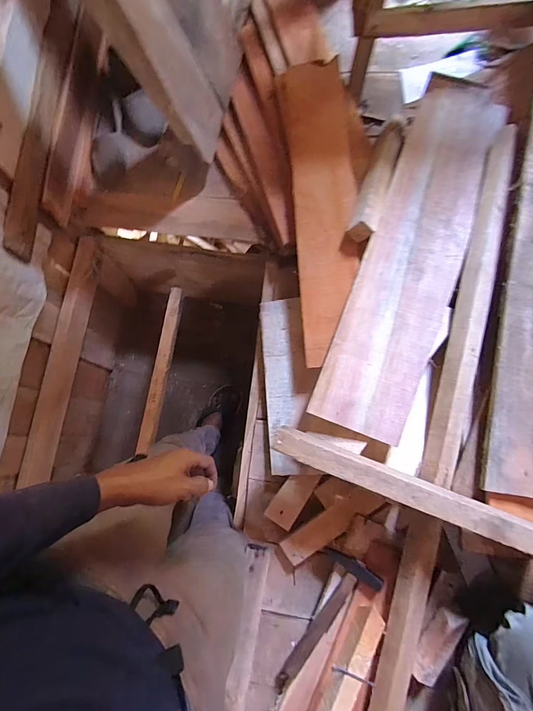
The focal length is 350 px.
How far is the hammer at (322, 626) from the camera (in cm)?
70.5
